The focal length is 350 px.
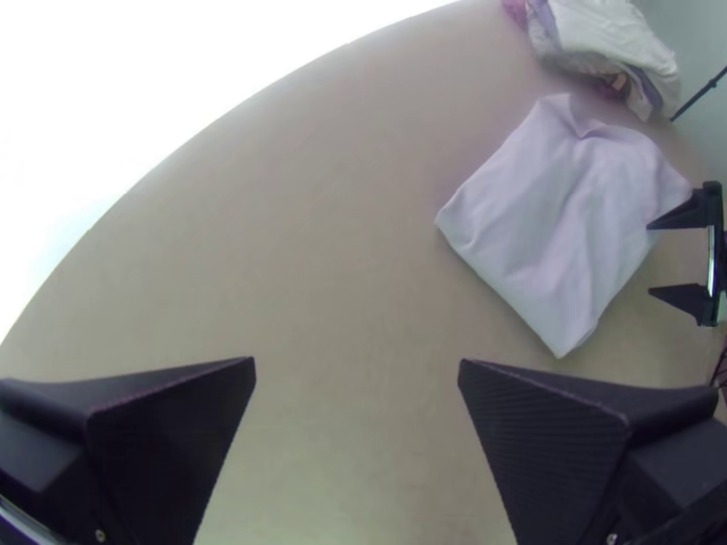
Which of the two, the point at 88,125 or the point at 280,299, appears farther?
the point at 88,125

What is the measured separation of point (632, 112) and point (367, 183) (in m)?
0.519

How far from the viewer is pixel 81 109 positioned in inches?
13.79

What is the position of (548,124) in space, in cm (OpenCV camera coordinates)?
(22.4, -17.9, 35.1)

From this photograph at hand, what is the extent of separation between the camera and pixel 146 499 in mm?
48

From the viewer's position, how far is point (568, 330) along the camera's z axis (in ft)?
0.973

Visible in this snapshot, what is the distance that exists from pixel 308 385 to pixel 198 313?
129mm

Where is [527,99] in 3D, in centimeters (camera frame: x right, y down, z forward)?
(23.2, -24.4, 40.8)

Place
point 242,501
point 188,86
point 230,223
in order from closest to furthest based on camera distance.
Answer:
point 242,501, point 230,223, point 188,86

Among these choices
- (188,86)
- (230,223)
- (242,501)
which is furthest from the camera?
(188,86)

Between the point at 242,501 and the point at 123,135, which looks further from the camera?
the point at 123,135

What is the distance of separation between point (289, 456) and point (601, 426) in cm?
30.1

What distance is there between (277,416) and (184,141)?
331 millimetres

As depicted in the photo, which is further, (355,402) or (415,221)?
(415,221)

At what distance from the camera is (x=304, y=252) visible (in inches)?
13.19

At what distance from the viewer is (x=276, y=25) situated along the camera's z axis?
0.427 metres

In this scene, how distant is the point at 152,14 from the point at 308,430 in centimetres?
58.6

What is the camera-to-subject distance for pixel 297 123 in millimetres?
373

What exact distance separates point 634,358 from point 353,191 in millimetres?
395

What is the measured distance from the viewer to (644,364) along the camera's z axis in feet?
1.062

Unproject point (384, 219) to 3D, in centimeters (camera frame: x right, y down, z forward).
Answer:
(2.1, -5.3, 34.8)

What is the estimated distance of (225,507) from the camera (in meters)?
0.267

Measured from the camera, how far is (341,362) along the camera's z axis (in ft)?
1.021
